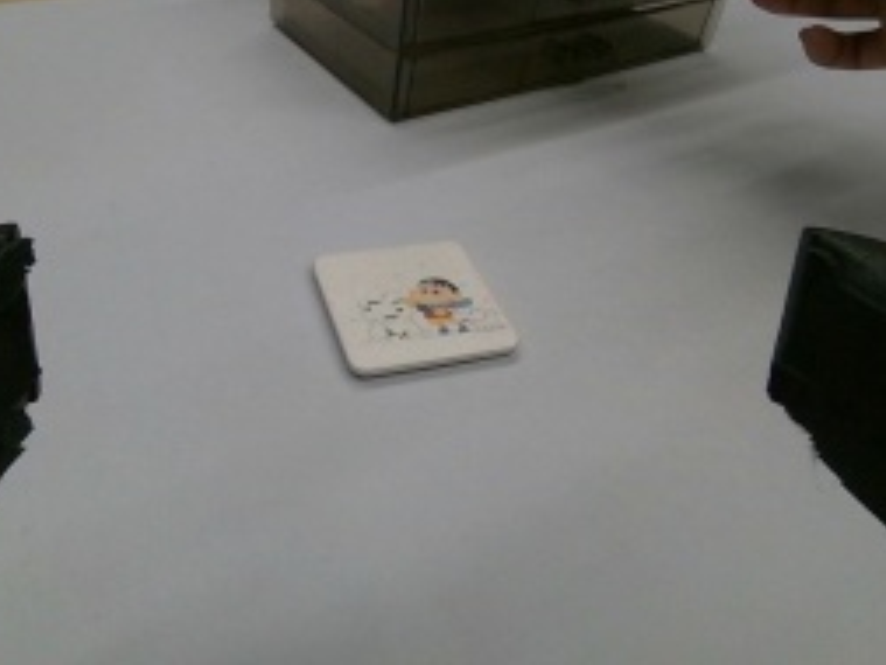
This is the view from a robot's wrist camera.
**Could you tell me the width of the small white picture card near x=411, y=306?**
Best guess: 0.055 m.

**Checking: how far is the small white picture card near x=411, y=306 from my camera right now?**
The depth is 0.257 m.

